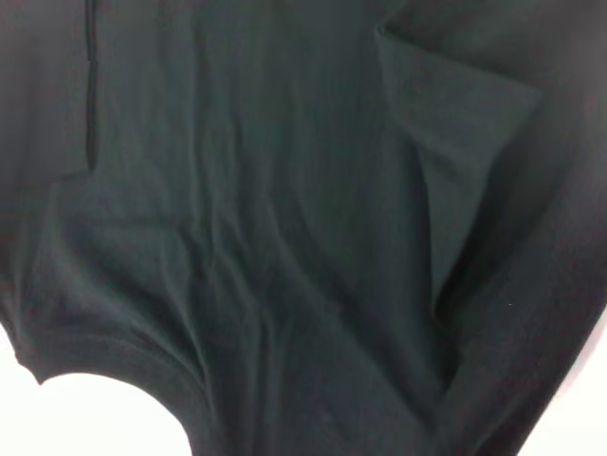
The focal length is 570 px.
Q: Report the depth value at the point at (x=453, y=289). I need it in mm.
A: 266mm
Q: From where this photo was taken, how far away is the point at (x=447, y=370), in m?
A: 0.26m
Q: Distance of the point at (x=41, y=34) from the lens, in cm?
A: 41cm
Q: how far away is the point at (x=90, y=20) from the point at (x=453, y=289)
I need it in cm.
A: 29cm
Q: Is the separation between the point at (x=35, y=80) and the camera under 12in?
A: No
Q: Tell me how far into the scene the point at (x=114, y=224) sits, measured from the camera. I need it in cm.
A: 37cm
